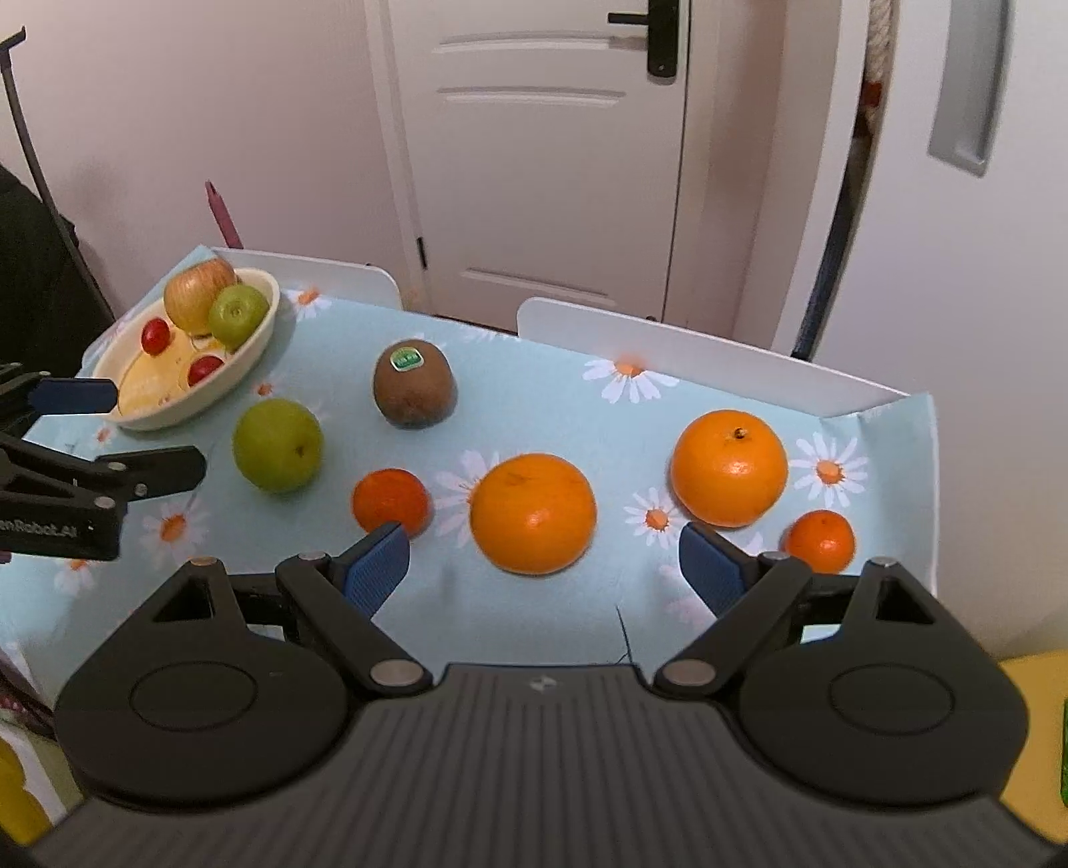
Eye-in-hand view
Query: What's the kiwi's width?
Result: 0.049 m
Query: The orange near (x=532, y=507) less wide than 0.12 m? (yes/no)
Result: yes
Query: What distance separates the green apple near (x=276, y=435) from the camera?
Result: 0.242 m
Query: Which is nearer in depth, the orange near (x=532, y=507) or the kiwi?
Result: the orange
